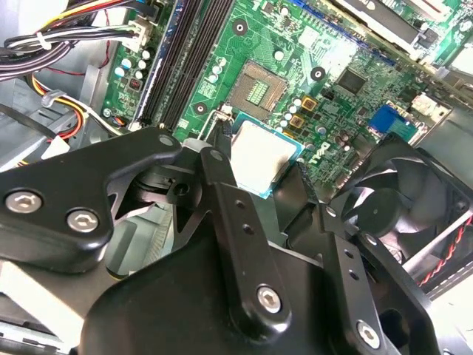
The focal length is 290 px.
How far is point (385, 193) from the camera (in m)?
0.202
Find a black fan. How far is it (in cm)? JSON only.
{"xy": [392, 208], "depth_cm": 19.1}
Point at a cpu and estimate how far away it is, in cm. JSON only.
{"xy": [262, 155], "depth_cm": 14.9}
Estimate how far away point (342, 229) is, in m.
0.112
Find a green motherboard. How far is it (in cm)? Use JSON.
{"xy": [347, 52], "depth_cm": 23.8}
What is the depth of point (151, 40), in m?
0.235
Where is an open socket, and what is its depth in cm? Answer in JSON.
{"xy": [260, 88], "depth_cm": 25.1}
